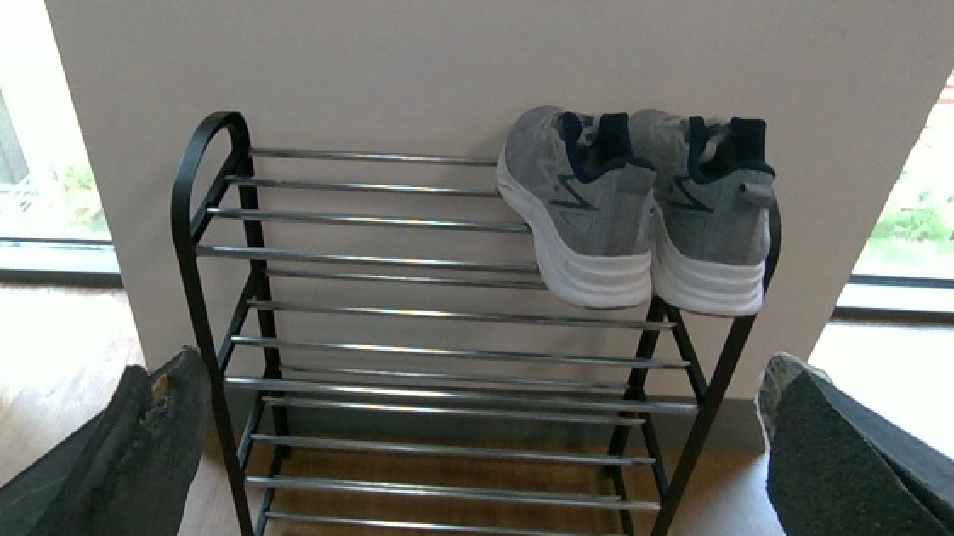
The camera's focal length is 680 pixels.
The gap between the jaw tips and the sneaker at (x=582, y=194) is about 39.8cm.
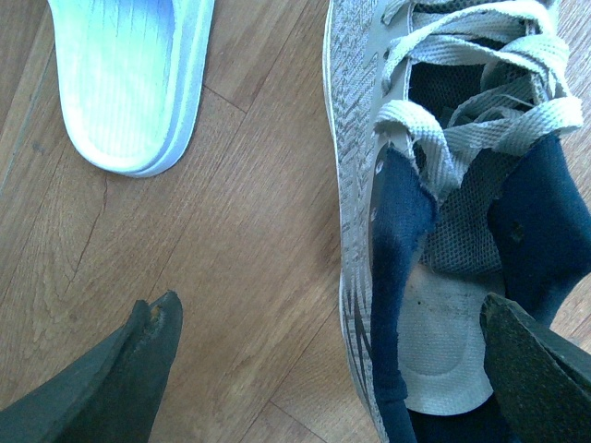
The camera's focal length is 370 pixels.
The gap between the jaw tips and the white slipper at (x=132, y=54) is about 18.5cm.
